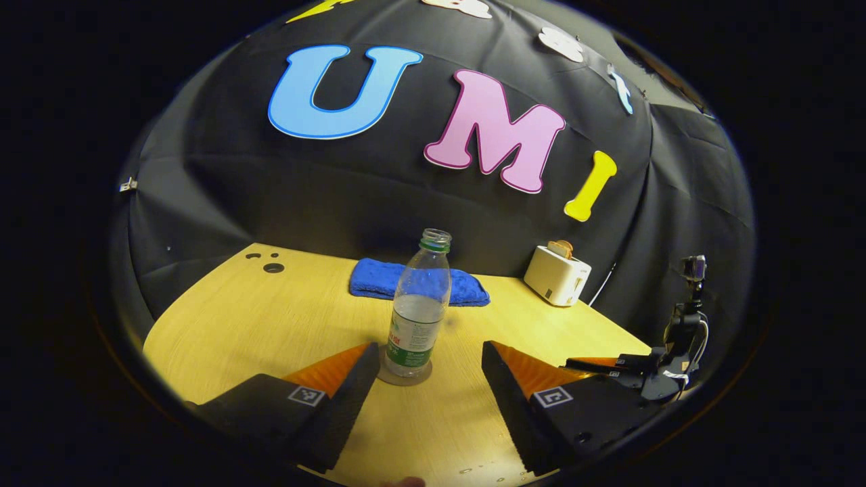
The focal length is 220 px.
In this image, the depth of the round coaster near (389,377) is roughly 22.8 centimetres.
The bottle near (422,295) is roughly 5.5 centimetres across.
Comparing the blue cloth near (374,278) with the bottle near (422,295), the object at greater depth is the blue cloth.
